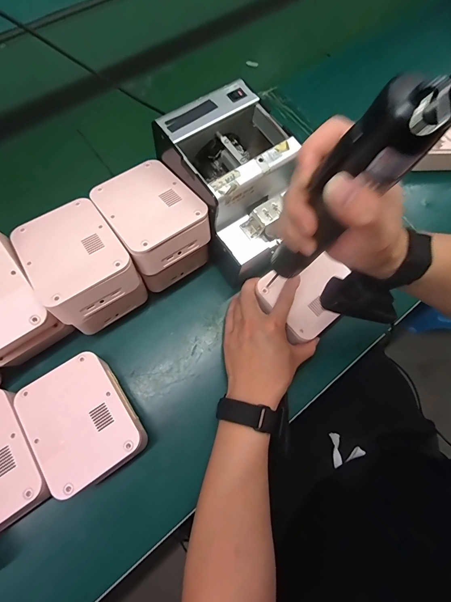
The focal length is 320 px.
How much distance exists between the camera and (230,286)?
0.456 metres

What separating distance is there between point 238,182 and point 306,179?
5.40 inches

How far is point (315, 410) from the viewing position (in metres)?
0.519

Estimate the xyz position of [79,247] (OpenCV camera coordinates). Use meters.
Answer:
(-0.158, -0.057, 0.345)

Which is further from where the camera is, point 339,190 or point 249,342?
point 249,342

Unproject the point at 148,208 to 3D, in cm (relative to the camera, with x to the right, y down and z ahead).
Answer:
(-8.6, -10.5, 36.1)

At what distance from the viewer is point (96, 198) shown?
0.376m

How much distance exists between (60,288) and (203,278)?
192 millimetres

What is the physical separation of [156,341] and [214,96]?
30.8 centimetres

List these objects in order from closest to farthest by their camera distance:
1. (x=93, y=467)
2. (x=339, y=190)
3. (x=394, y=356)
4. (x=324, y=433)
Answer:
(x=339, y=190) < (x=93, y=467) < (x=324, y=433) < (x=394, y=356)

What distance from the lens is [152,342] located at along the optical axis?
430 millimetres

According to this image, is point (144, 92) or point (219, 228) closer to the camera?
point (219, 228)

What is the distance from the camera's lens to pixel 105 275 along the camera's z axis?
0.326 metres

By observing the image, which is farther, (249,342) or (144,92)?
(144,92)

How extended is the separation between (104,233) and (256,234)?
177 mm

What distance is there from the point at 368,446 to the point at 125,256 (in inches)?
17.19

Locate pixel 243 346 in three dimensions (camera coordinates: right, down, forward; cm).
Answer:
(2.0, 5.2, 36.2)

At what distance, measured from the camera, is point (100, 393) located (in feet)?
1.162

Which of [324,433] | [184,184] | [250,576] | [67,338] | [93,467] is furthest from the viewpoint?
[324,433]

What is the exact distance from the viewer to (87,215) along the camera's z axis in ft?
1.199

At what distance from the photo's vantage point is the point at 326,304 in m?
0.320

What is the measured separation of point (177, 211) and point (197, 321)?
15.5 centimetres

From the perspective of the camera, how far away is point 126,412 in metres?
0.349
